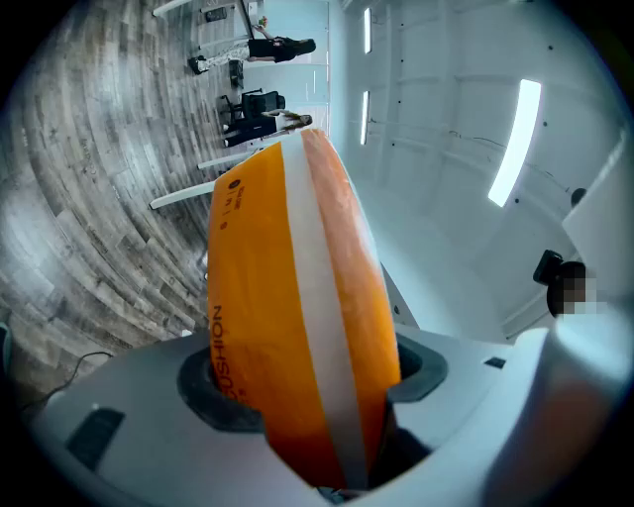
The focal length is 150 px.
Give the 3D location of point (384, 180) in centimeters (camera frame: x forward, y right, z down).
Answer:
(370.4, 189.3, -194.1)

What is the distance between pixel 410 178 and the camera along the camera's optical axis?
2.861m

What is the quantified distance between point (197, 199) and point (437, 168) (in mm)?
3799

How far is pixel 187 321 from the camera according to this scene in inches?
36.56

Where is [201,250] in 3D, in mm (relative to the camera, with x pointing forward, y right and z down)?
(1349, -1205, -8)

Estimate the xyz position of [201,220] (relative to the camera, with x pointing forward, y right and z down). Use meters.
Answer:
(1.402, -1.268, -0.337)

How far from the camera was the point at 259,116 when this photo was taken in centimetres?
201.9

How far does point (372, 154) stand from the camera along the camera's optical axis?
3.637 m

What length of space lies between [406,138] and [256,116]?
3138 millimetres

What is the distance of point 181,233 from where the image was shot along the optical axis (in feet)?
3.444

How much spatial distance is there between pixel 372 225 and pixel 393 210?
0.782 m

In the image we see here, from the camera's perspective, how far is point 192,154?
3.920ft

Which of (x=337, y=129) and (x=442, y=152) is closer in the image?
(x=442, y=152)

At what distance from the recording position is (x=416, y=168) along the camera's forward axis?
2.621 metres

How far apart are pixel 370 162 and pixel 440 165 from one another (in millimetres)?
2125

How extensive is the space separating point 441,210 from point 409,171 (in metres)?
1.160

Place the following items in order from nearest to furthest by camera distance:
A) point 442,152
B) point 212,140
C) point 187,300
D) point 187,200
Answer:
point 187,300 < point 187,200 < point 212,140 < point 442,152

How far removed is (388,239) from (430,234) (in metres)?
0.872

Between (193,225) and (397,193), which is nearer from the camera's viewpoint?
(193,225)

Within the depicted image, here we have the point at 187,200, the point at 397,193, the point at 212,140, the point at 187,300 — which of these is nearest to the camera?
the point at 187,300

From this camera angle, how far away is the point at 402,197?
3.241 m

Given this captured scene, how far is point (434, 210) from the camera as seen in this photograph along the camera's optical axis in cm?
248.9
